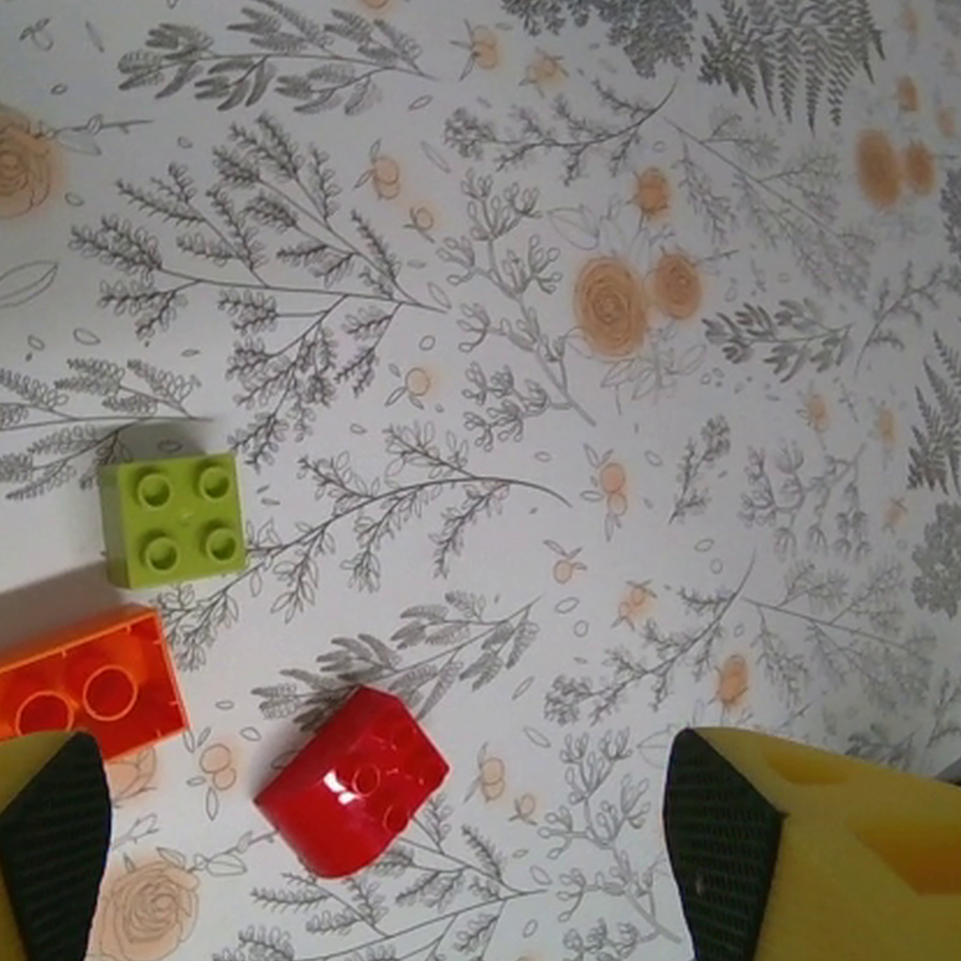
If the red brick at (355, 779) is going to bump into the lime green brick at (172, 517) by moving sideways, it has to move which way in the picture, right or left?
left
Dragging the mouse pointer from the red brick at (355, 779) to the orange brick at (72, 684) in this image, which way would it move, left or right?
left
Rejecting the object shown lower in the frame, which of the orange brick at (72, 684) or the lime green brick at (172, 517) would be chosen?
the lime green brick
